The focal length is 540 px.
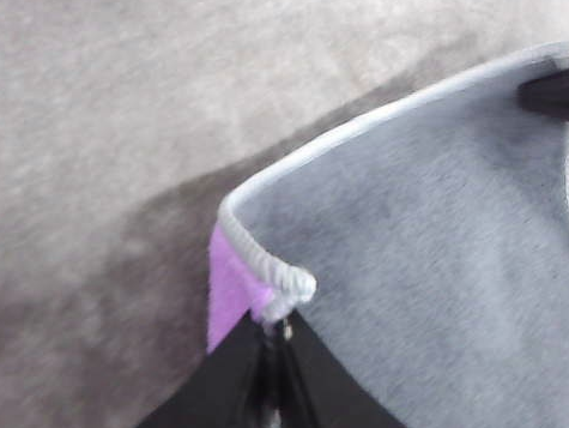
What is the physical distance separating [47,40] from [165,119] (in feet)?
0.13

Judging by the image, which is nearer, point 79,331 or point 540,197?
point 79,331

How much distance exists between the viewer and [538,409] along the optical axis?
0.712ft

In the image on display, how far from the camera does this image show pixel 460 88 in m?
0.23

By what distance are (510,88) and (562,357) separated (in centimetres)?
11.7

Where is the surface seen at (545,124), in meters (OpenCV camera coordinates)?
(0.124, -0.043, 0.263)

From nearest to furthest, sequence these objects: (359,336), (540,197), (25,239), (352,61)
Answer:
(25,239) < (359,336) < (352,61) < (540,197)

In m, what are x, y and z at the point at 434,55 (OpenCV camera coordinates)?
(0.069, -0.073, 0.252)

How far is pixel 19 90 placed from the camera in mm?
140

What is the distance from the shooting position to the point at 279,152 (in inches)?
7.24

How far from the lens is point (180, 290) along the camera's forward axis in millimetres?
151

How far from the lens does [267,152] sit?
0.593 feet

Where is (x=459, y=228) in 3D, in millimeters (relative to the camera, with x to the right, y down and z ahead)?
(70, 6, 220)

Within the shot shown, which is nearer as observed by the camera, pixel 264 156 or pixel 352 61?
pixel 264 156

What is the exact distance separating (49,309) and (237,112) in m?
0.09

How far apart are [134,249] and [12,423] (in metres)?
0.05

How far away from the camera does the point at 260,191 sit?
0.17 meters

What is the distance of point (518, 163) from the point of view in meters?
0.25

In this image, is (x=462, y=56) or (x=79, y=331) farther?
(x=462, y=56)

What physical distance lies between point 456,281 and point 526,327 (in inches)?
1.65

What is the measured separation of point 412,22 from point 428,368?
0.15 m

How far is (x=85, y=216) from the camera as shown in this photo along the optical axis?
0.14 metres

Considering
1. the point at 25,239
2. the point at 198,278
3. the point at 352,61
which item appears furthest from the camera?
the point at 352,61
